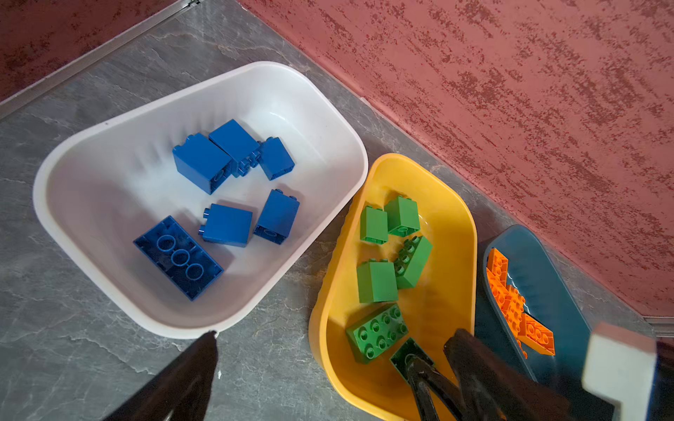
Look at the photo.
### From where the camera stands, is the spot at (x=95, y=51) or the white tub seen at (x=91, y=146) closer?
white tub seen at (x=91, y=146)

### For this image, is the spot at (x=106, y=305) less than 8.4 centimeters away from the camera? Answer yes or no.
no

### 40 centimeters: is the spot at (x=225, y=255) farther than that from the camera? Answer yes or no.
no

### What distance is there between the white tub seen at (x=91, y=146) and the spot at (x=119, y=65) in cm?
14.4

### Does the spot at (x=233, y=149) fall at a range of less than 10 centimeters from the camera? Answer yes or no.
no

